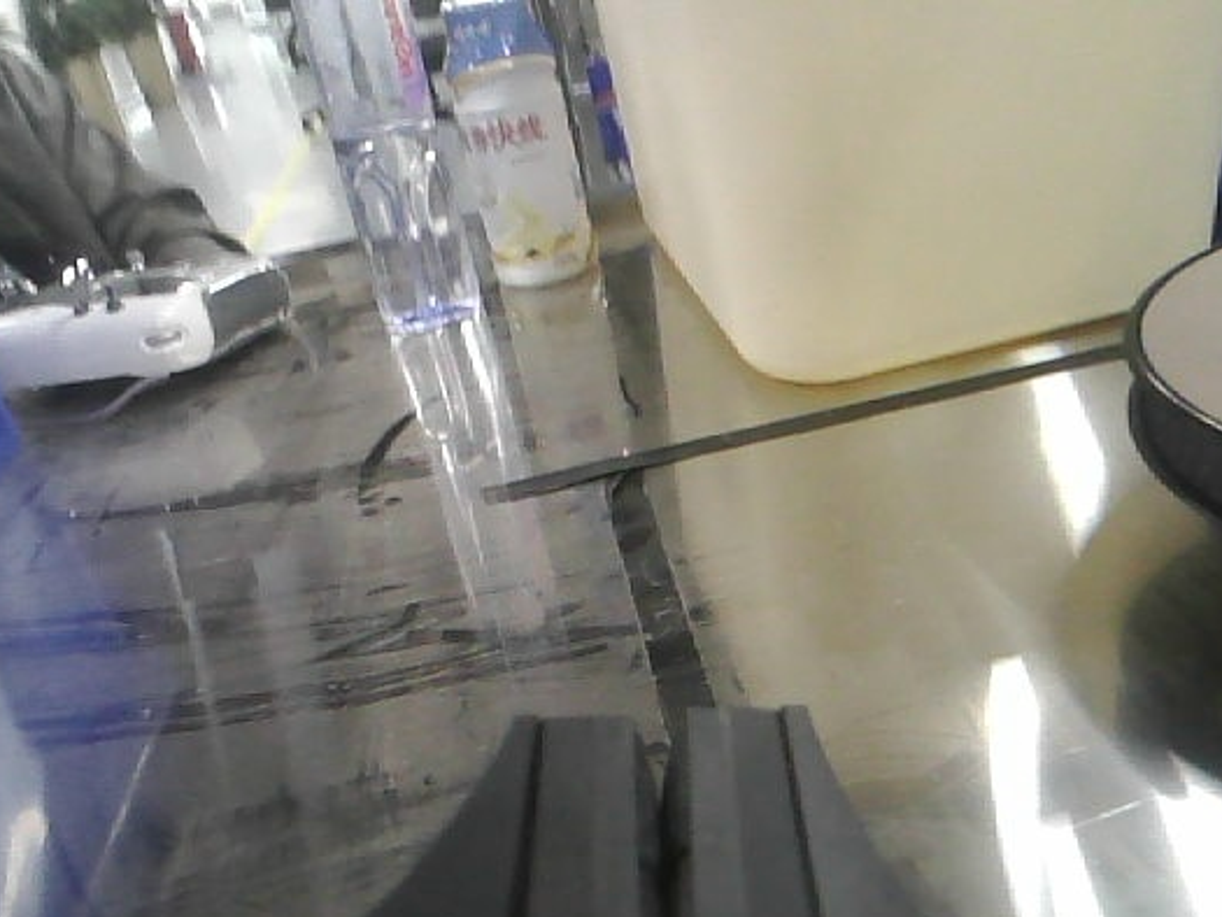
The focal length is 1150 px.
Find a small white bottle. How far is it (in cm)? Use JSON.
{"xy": [515, 164], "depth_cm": 67.1}
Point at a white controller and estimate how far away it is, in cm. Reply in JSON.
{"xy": [126, 315], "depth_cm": 60.8}
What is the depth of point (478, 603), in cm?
40.4
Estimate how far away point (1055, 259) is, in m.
0.488
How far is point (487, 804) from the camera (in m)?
0.093
